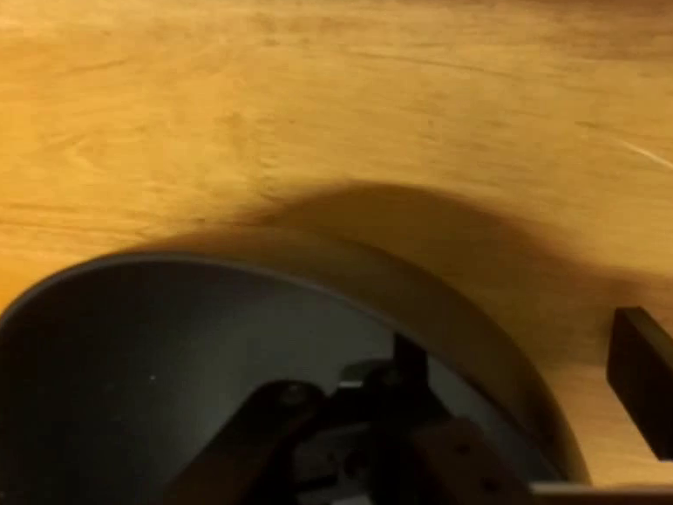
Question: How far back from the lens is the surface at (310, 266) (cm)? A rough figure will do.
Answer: around 13 centimeters

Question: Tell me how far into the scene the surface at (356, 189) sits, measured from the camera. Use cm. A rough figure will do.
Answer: around 19 centimeters

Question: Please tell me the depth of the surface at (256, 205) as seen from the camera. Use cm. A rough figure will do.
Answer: around 20 centimeters

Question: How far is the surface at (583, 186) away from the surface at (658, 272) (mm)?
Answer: around 31 millimeters

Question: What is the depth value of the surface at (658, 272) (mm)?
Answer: around 162 millimeters

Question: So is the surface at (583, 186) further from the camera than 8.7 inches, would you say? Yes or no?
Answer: no

